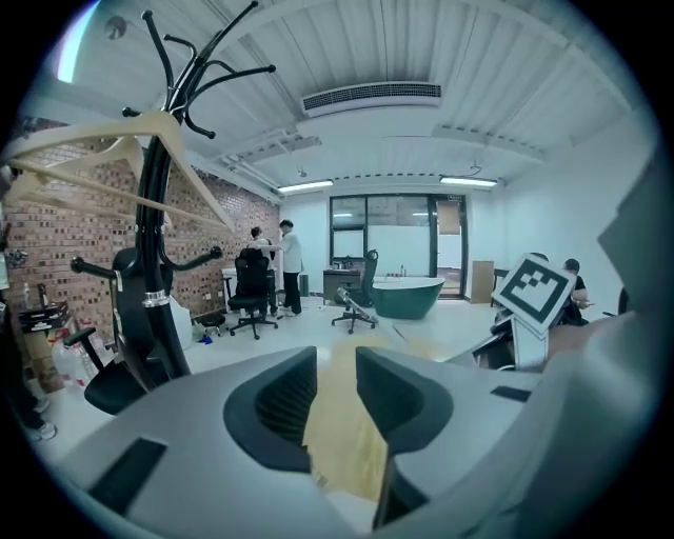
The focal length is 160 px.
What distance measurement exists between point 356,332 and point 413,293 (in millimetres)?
1524

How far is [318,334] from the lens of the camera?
2836 millimetres

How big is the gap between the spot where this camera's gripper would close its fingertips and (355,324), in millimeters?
3404

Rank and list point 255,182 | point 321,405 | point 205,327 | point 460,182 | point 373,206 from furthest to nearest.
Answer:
point 373,206
point 255,182
point 460,182
point 205,327
point 321,405

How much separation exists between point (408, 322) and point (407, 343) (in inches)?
36.60

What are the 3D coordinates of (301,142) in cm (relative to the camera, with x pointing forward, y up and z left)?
(291.9, 266.8, 86.7)

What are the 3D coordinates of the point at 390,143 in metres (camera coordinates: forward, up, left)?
(3.060, 2.787, -1.095)

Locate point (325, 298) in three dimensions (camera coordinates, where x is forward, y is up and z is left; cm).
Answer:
(459.3, -94.5, 46.3)

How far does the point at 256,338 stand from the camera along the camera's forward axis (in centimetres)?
245.3

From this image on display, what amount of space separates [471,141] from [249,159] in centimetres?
502.2

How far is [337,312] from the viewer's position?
4.03m

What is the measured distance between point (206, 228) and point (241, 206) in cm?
130.9

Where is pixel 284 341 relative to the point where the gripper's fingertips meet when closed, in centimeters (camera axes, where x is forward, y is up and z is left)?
(238.1, -123.0, 97.3)

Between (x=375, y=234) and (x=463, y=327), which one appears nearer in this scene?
(x=463, y=327)

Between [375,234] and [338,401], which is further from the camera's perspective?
[375,234]

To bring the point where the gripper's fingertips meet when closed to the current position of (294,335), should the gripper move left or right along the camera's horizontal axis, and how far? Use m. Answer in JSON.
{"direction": "left", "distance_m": 0.881}

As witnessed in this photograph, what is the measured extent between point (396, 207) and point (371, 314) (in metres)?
3.76

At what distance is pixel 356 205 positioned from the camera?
5608mm

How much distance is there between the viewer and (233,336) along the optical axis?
2.45m

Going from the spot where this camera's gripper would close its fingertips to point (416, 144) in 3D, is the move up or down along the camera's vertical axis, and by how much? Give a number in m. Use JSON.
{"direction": "up", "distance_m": 2.847}

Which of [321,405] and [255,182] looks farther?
[255,182]

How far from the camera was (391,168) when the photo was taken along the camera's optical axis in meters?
4.26

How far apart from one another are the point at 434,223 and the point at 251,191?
604.6cm

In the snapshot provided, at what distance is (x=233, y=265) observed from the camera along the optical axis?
3759mm

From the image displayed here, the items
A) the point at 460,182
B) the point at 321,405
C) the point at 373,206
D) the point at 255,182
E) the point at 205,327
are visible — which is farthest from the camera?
the point at 373,206

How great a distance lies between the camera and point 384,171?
441.8cm

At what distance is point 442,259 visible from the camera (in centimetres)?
510.1
